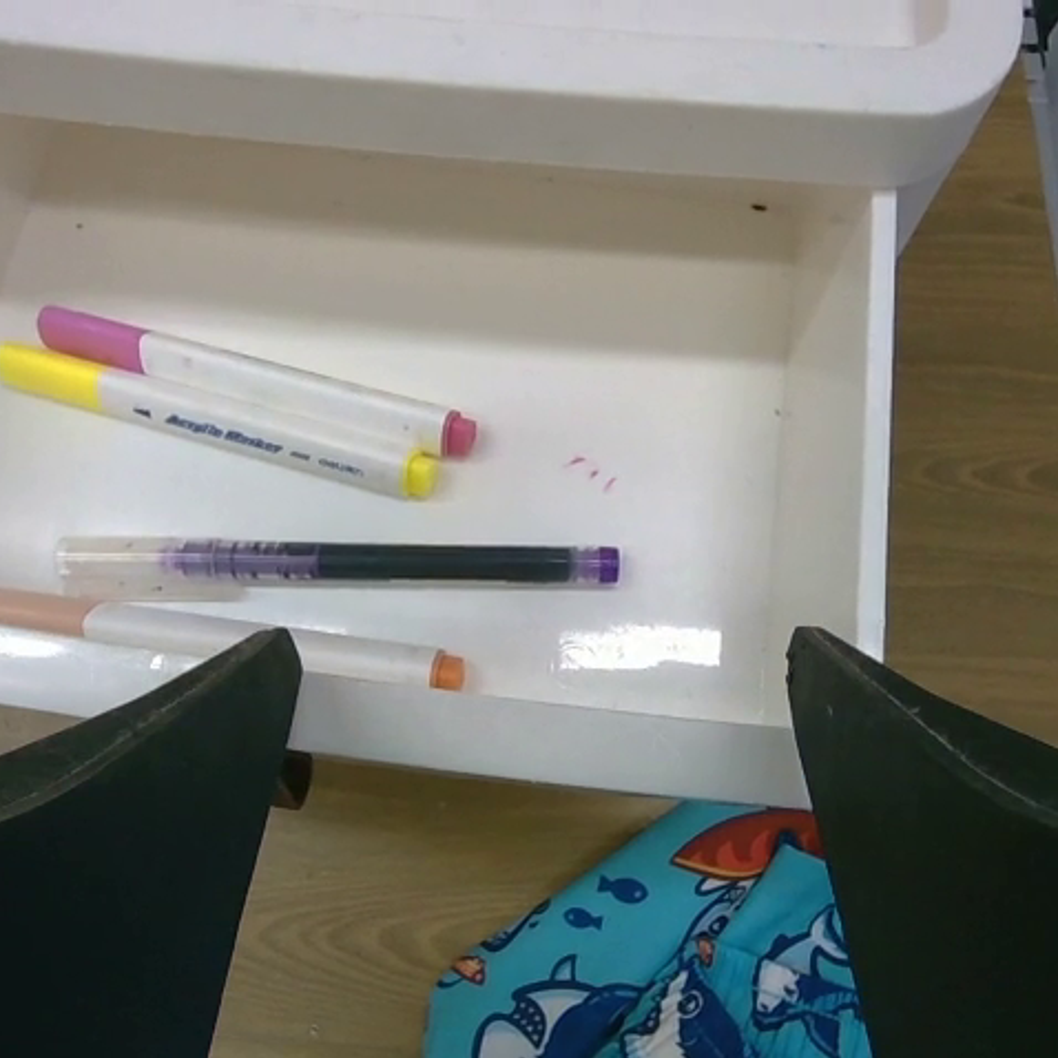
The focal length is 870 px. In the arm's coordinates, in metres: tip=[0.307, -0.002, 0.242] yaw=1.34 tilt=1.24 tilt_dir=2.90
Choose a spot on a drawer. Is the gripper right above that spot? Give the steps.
Drawer: pixel (662, 348)
Where the gripper would land: (546, 784)
Offset right in the image ≈ 0.034 m
Offset up in the image ≈ 0.103 m
Image right, in the arm's axes = (cos(yaw), sin(yaw)) = (cos(1.34), sin(1.34)) = (0.229, 0.973)
Image up, in the arm's axes = (-sin(yaw), cos(yaw)) = (-0.973, 0.229)
Move = offset right × image right + offset up × image up = 0.034 × (0.229, 0.973) + 0.103 × (-0.973, 0.229) = (-0.092, 0.057) m
Target = tip + move = (0.307, -0.002) + (-0.092, 0.057) = (0.215, 0.055) m
Length of the move = √((-0.092)² + 0.057²) = 0.108 m
Lined up (within 0.02 m)? 0.108 ≥ 0.02, so no
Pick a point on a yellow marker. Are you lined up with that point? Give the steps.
Yellow marker: pixel (386, 465)
Where the gripper would land: (546, 784)
Offset right in the image ≈ -0.041 m
Offset up in the image ≈ 0.063 m
Image right, in the arm's axes = (cos(yaw), sin(yaw)) = (cos(1.34), sin(1.34)) = (0.229, 0.973)
Image up, in the arm's axes = (-sin(yaw), cos(yaw)) = (-0.973, 0.229)
Move = offset right × image right + offset up × image up = -0.041 × (0.229, 0.973) + 0.063 × (-0.973, 0.229) = (-0.071, -0.025) m
Target = tip + move = (0.307, -0.002) + (-0.071, -0.025) = (0.236, -0.027) m
Length of the move = √((-0.071)² + (-0.025)²) = 0.075 m
Lined up (within 0.02 m)? 0.075 ≥ 0.02, so no
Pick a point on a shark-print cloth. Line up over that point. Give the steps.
Shark-print cloth: pixel (696, 950)
Where the gripper would land: (546, 784)
Offset right in the image ≈ 0.056 m
Offset up in the image ≈ -0.063 m
Image right, in the arm's axes = (cos(yaw), sin(yaw)) = (cos(1.34), sin(1.34)) = (0.229, 0.973)
Image up, in the arm's axes = (-sin(yaw), cos(yaw)) = (-0.973, 0.229)
Move = offset right × image right + offset up × image up = 0.056 × (0.229, 0.973) + (-0.063) × (-0.973, 0.229) = (0.074, 0.040) m
Target = tip + move = (0.307, -0.002) + (0.074, 0.040) = (0.381, 0.038) m
Length of the move = √(0.074² + 0.040²) = 0.084 m
Lined up before the move (within 0.02 m)? 0.084 ≥ 0.02, so no
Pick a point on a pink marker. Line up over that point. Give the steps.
Pink marker: pixel (116, 344)
Where the gripper would land: (546, 784)
Offset right in the image ≈ -0.115 m
Offset up in the image ≈ 0.097 m
Image right, in the arm's axes = (cos(yaw), sin(yaw)) = (cos(1.34), sin(1.34)) = (0.229, 0.973)
Image up, in the arm's axes = (-sin(yaw), cos(yaw)) = (-0.973, 0.229)
Move = offset right × image right + offset up × image up = -0.115 × (0.229, 0.973) + 0.097 × (-0.973, 0.229) = (-0.121, -0.090) m
Target = tip + move = (0.307, -0.002) + (-0.121, -0.090) = (0.186, -0.092) m
Length of the move = √((-0.121)² + (-0.090)²) = 0.151 m
Lined up before the move (within 0.02 m)? 0.151 ≥ 0.02, so no
